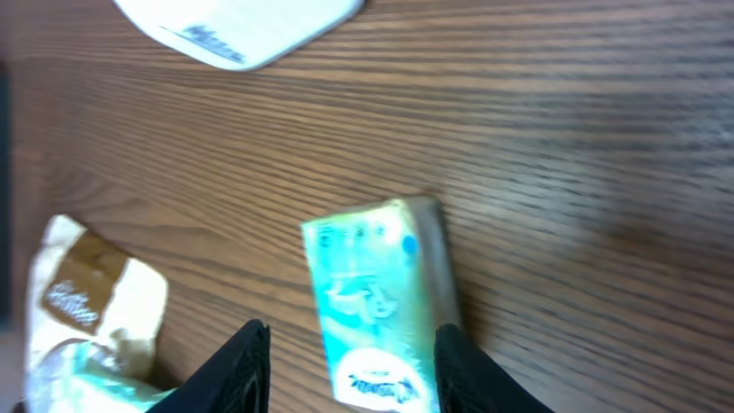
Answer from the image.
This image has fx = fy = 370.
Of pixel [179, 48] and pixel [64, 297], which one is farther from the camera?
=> pixel [64, 297]
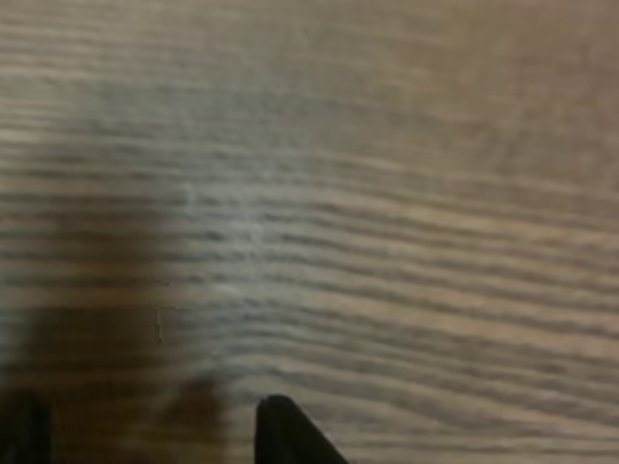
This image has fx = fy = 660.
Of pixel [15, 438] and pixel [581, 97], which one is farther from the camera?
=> pixel [581, 97]
